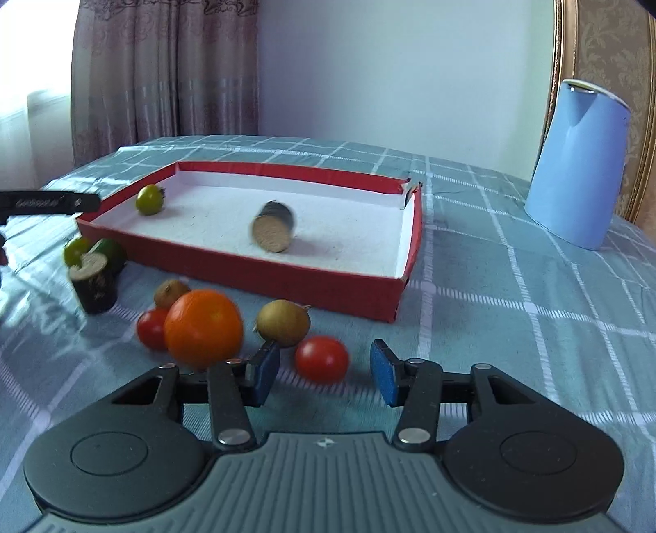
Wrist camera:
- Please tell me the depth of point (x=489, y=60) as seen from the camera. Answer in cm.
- That's 73.1 centimetres.
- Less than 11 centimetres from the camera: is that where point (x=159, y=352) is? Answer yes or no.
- No
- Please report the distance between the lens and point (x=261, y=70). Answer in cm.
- Around 119.6 centimetres.
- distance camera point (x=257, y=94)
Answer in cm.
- Point (x=257, y=94) sits about 127.1 centimetres away.
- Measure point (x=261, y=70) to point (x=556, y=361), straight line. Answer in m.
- I'd say 1.518 metres.
